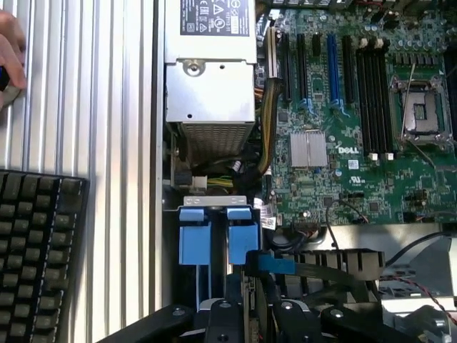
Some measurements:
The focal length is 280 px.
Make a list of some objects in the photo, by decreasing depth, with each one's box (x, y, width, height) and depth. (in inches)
green motherboard: [271, 6, 186, 219]; 13.8 in
silver heat sink: [290, 130, 38, 38]; 13.3 in
black keyboard: [0, 170, 89, 173]; 11.9 in

